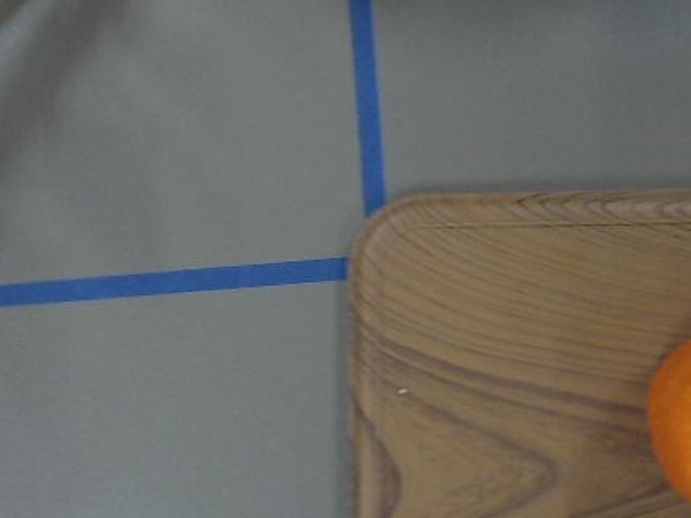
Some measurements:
How far apart, point to point, are the surface at [226, 162] and the surface at [260, 338]? Measure in cm. Just the number. -> 7.9
Measure how far the surface at [643, 176] and the surface at [380, 183] are from each other. Measure in cm. Just the number. -> 11.4
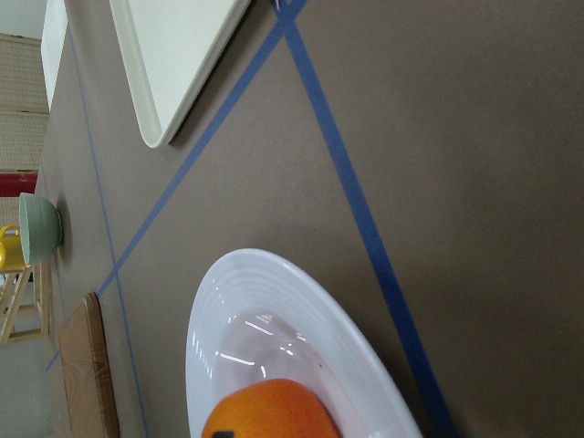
How far apart, point to point, are the surface at [365, 226] and the surface at [35, 204]? Measure in cm. Just the number. -> 74.4
Measure how far the surface at [56, 33] and the surface at [403, 37] are from each other. Measure in cm. Just the number. -> 140.0
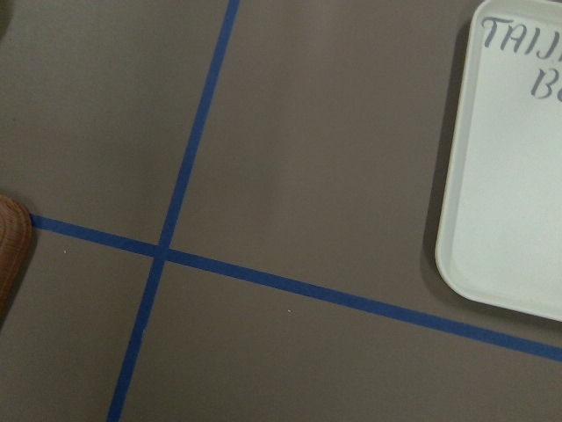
How far apart, point to point, are the surface at [145, 76] and the surface at [270, 207]? Measure in cm. Just the number. -> 16.6
Measure how far the surface at [201, 222] and the surface at [303, 362] are from each other. Measure in cm. Just the number. -> 13.8
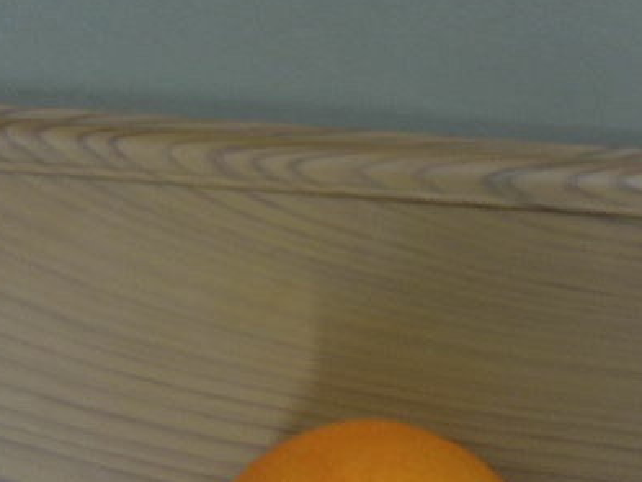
How far apart, point to point, are the surface at [185, 89] and the surface at [342, 275]? Measure in cm. Just the number. -> 5.6
Measure how far the surface at [173, 290] and the surface at [325, 178] are from each other. Measure in cm. Just the number. -> 4.0
